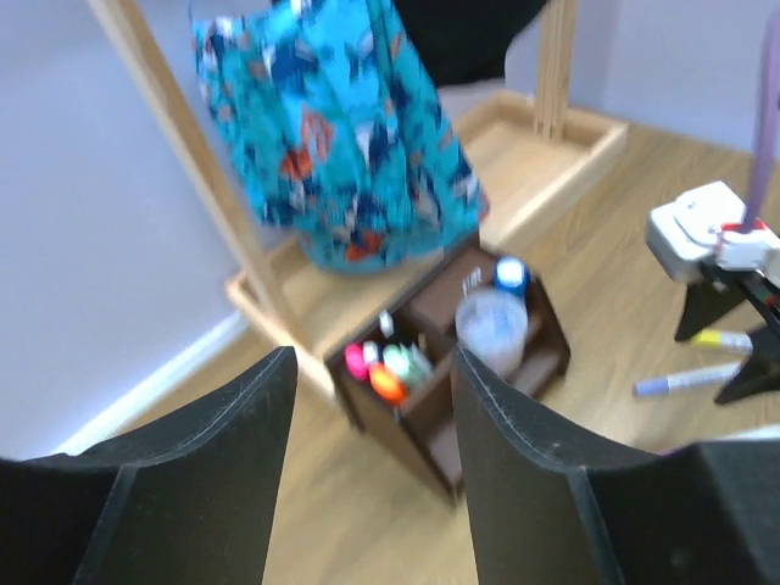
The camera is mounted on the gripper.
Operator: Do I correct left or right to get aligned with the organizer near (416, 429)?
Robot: Right
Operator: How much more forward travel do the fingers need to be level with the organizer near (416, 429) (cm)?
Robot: About 9.3 cm
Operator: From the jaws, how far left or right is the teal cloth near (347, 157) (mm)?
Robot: Left by 35 mm
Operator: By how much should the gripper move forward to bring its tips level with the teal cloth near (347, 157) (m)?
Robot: About 0.298 m
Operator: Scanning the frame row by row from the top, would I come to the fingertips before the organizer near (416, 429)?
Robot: Yes
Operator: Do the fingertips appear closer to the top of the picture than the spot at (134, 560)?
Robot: Yes
